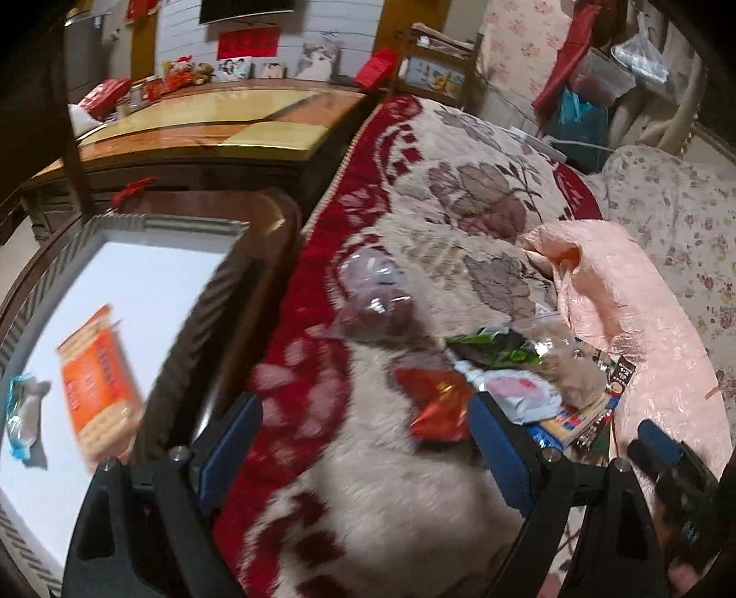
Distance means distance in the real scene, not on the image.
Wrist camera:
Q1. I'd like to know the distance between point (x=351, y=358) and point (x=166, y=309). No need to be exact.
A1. Approx. 15cm.

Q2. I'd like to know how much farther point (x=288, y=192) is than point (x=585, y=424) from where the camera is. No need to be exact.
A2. Approx. 31cm.

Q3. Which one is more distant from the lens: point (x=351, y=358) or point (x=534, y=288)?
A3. Point (x=534, y=288).

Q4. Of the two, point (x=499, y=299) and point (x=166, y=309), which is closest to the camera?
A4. Point (x=166, y=309).

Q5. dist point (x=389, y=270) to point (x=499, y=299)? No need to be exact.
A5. Approx. 15cm.

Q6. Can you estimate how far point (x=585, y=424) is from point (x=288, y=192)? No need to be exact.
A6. Approx. 54cm.

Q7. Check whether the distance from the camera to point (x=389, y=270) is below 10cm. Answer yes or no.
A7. No.

